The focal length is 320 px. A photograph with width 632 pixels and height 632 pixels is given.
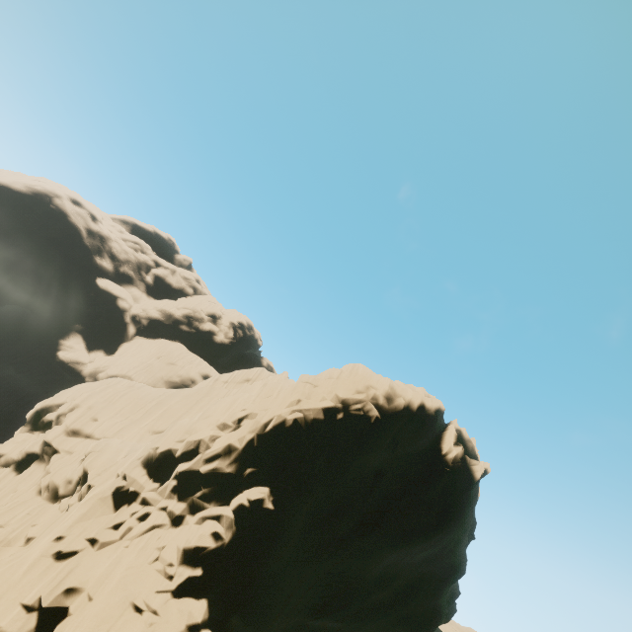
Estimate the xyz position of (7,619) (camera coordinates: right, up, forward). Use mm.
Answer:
(-12543, -12342, 12844)

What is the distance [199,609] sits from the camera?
46.1 feet

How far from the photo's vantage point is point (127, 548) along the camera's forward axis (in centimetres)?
1691

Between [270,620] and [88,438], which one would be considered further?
[88,438]

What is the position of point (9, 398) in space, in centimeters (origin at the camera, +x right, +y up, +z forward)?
(-6116, -1645, 6303)

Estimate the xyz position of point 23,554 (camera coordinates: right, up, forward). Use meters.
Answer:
(-15.03, -12.24, 16.22)

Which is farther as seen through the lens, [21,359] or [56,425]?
[21,359]

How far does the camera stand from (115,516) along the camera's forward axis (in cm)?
1844

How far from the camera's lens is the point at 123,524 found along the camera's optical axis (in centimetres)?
1798

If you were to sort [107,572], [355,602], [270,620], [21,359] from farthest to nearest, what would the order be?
[21,359]
[355,602]
[270,620]
[107,572]

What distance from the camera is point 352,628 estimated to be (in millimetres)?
20766

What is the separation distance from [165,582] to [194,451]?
6.22 meters

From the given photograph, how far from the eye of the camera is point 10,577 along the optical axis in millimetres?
14422

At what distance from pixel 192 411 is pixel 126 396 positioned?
7.25 metres

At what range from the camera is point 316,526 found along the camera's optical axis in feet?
59.4

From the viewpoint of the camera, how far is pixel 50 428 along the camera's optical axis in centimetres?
3156

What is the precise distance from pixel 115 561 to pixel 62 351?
2995 inches

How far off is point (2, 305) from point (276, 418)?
3633 inches

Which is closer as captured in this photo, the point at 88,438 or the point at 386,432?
the point at 386,432

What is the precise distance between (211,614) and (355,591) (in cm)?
941

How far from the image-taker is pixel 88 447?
23453mm

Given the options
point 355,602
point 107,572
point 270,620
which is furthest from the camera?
point 355,602

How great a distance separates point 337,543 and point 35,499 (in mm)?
21886
